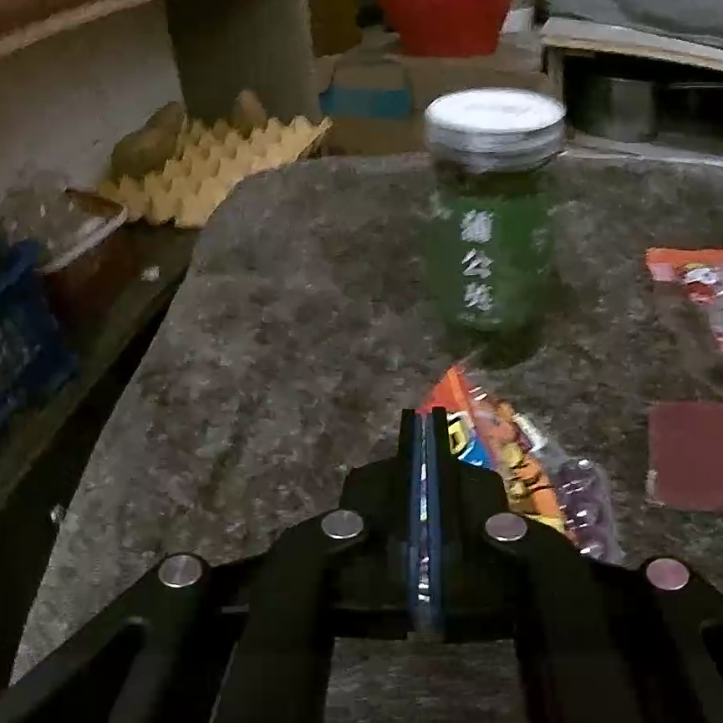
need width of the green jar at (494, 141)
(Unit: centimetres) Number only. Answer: 5.4
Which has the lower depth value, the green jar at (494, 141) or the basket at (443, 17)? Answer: green jar
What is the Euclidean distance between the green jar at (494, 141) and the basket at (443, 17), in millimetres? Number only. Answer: 609
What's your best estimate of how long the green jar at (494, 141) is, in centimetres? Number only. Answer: 11.5
